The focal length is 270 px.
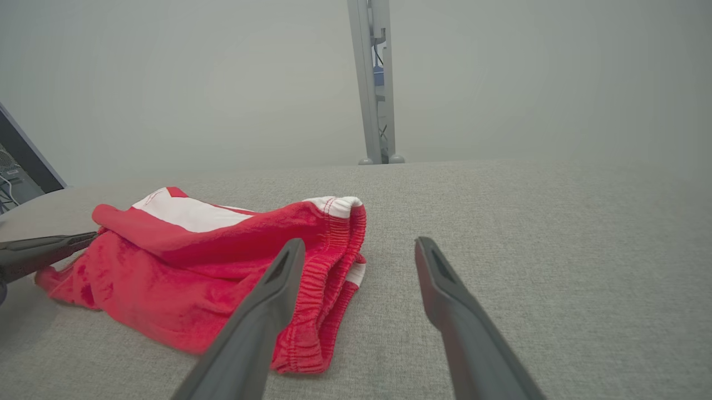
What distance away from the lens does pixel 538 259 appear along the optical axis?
0.200 m

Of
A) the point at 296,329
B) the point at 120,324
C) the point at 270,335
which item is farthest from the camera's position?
the point at 120,324

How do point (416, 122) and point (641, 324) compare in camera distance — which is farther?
point (416, 122)

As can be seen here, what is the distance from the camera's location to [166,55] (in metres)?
0.558

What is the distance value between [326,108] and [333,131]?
53 millimetres

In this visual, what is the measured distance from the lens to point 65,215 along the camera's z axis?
1.195 ft

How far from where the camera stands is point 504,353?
6.1 cm

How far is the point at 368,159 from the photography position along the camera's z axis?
2.162 ft

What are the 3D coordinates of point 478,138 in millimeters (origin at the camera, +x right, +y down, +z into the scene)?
(270, -184, 596)

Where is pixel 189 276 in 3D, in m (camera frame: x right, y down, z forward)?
(-0.118, 0.039, 0.192)

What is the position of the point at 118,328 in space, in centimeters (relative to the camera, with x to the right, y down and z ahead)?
(-17.2, 7.8, 19.1)

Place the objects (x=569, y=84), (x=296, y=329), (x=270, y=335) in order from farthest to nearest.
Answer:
(x=569, y=84)
(x=296, y=329)
(x=270, y=335)

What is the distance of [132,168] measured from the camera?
2.399ft

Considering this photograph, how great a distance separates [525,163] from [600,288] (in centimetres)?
20.0

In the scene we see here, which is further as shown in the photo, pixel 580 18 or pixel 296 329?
pixel 580 18

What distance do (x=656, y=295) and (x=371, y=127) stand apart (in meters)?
0.545

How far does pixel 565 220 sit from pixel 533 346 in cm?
13.7

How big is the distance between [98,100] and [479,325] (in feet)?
2.986

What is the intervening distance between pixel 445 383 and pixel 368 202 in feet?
0.598

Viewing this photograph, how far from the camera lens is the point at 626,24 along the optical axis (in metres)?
0.433

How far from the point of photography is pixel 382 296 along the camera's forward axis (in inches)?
7.38

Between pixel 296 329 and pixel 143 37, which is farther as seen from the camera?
pixel 143 37

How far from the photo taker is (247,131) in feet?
2.107
